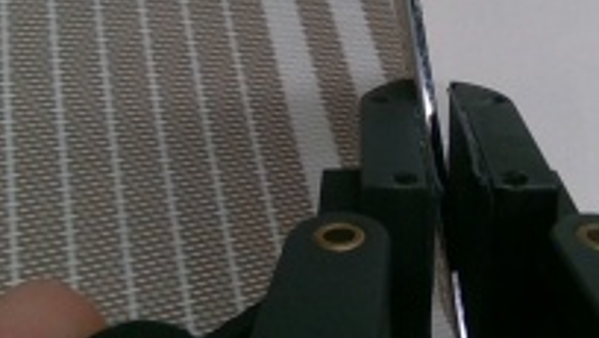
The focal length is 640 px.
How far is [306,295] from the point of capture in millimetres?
62

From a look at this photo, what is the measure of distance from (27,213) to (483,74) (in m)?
0.12

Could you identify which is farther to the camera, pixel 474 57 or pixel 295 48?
pixel 295 48

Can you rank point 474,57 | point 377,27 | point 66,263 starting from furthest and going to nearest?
point 377,27 > point 66,263 > point 474,57

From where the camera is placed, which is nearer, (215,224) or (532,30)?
(532,30)

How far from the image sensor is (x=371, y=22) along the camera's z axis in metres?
0.21

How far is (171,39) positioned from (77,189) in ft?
0.17

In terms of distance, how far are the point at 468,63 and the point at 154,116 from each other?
4.06 inches

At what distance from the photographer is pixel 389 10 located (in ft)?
0.71

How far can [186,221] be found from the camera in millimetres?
177

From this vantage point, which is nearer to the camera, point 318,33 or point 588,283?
point 588,283

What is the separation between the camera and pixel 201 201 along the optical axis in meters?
0.18

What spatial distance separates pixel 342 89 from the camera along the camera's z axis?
201mm

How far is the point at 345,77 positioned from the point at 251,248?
6.3 centimetres

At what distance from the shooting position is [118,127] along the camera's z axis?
0.604 feet

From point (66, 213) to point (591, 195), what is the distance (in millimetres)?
128

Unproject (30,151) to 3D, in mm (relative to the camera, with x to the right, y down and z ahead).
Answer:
(-70, -5, 178)

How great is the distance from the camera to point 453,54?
0.370ft

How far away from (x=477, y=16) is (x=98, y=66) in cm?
11.8

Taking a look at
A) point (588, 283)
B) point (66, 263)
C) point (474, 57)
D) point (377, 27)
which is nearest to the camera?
point (588, 283)

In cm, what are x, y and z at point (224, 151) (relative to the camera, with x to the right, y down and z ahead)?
(-2.1, -0.5, 18.7)

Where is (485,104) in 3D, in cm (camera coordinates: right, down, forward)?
(2.7, -0.9, 8.9)

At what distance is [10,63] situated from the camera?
18.6 cm
